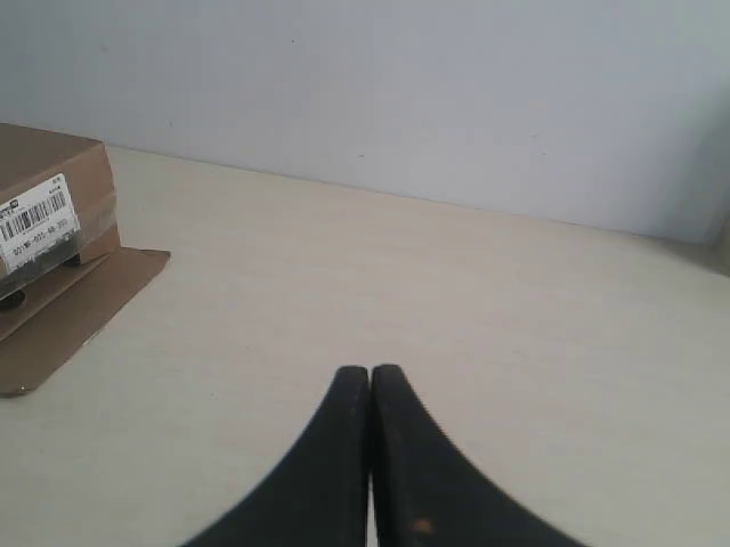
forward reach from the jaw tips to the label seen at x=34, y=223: 10.5 inches
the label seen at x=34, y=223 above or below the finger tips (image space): above
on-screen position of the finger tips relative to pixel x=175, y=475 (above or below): above
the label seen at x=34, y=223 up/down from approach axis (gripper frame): down 1.7 inches
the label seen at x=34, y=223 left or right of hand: left
